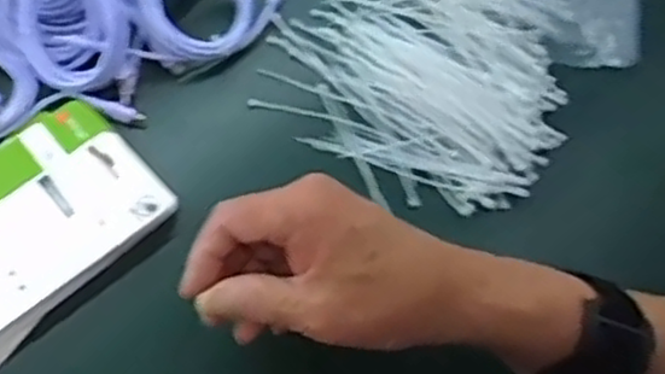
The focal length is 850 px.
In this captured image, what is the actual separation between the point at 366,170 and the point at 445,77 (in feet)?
0.272

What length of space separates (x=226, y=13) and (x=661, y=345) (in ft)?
1.107

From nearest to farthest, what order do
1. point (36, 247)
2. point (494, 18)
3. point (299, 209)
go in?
point (299, 209) < point (36, 247) < point (494, 18)

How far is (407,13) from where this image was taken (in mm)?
595

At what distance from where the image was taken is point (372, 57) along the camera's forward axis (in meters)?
0.576

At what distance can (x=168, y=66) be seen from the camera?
22.11 inches

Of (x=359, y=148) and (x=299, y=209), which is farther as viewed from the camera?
(x=359, y=148)

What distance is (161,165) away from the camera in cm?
53.6

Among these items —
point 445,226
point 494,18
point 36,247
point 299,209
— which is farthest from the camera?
point 494,18

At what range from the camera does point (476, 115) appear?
0.558 metres

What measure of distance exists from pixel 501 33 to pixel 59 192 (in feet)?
1.021

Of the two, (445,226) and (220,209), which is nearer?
(220,209)

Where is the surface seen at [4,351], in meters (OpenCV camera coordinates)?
(-0.187, 0.095, 0.472)

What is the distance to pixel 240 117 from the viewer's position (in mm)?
558

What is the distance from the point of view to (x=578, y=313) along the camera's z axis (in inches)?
16.65

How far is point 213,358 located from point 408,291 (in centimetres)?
15.1

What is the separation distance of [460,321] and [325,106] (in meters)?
0.202

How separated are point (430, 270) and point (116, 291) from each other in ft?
0.640

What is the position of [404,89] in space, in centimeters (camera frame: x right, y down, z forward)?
(4.6, -6.4, 56.7)

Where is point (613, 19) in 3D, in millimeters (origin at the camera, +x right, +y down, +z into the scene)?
(187, -115, 608)

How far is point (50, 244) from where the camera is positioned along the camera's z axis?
19.09 inches

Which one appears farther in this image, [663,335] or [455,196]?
[455,196]

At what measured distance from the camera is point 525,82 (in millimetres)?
574
